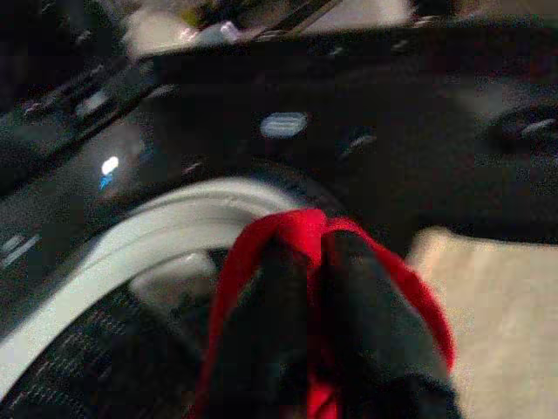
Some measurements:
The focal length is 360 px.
how far away is the red garment seen at (301,219) from the camera in this shot
(in centimeters) A rough figure will do.
Answer: about 8 centimetres
Which one is farther, camera-wise: the spot at (305,272) or the spot at (136,242)?
Answer: the spot at (136,242)
need distance the red garment seen at (301,219) to the spot at (364,317)
(in centimeters) A rough figure will do.
Answer: about 3 centimetres
